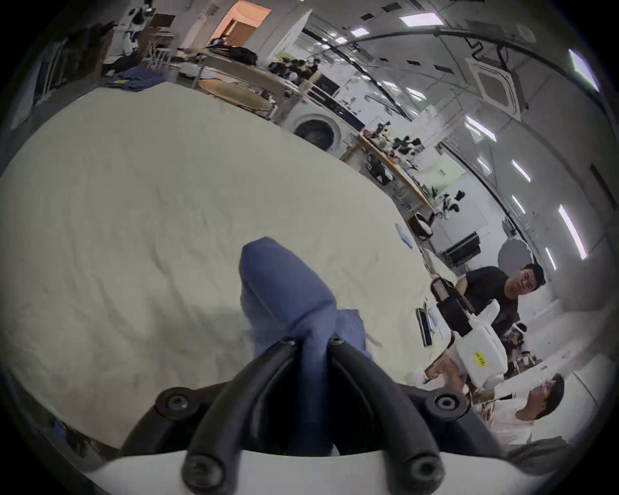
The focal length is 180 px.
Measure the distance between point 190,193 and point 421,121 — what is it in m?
7.650

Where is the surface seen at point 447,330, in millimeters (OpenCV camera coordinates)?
(732, 439, 737)

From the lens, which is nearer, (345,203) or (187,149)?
(187,149)

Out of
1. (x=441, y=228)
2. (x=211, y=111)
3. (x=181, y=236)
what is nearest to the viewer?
(x=181, y=236)

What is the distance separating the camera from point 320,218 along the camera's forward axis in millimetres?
524

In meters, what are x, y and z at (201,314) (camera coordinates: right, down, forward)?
(-0.151, 0.092, 0.216)

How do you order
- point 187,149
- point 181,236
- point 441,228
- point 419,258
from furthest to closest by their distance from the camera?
point 441,228
point 419,258
point 187,149
point 181,236

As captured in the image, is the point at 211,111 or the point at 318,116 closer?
the point at 211,111

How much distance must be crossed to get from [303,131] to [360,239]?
3.890 ft

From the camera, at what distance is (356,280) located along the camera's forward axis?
473 mm

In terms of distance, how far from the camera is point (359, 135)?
1392 millimetres

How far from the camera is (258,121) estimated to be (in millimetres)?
695

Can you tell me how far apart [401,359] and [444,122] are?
7.776m

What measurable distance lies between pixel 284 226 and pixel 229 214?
0.130 meters

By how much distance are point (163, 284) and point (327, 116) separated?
4.952 feet

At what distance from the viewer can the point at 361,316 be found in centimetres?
41.4

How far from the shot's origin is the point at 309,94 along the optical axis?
1040 mm

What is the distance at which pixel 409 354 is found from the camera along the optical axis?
45.2cm

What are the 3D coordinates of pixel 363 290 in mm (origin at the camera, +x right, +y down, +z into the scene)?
(145, 114, 473)

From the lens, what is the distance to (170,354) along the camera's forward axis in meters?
0.159

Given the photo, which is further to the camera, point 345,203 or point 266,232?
point 345,203

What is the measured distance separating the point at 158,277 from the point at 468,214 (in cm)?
540.4

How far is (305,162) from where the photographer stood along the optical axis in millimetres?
703
